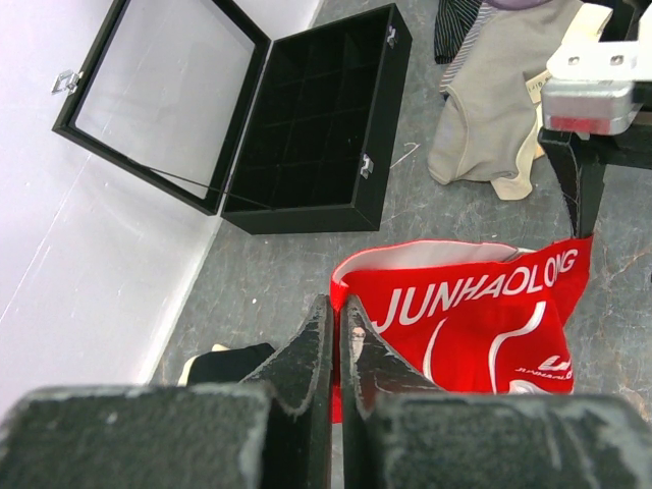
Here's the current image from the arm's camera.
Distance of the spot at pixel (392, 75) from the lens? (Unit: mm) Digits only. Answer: 656
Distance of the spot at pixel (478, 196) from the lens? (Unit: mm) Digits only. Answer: 555
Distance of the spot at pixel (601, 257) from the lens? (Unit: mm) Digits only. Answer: 453
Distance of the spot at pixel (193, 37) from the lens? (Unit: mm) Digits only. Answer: 698
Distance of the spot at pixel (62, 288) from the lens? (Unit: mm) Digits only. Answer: 640
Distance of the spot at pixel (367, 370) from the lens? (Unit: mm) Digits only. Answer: 82
